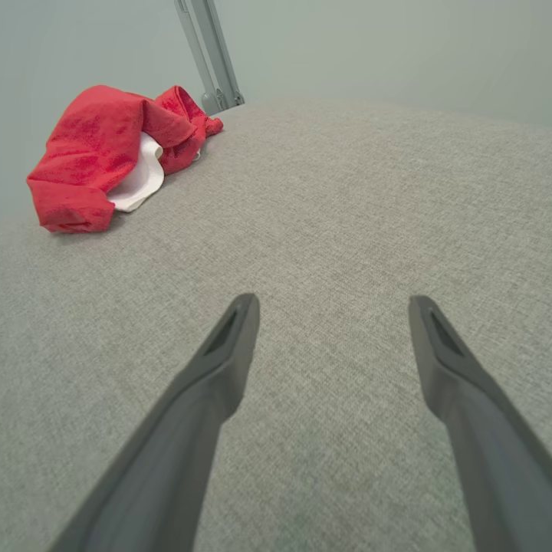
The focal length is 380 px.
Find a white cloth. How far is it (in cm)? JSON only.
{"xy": [142, 182], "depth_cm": 31.5}
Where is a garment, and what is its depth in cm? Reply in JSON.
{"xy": [87, 162], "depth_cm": 29.9}
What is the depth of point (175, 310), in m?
0.201
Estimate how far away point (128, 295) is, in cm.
21.9
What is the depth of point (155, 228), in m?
0.268
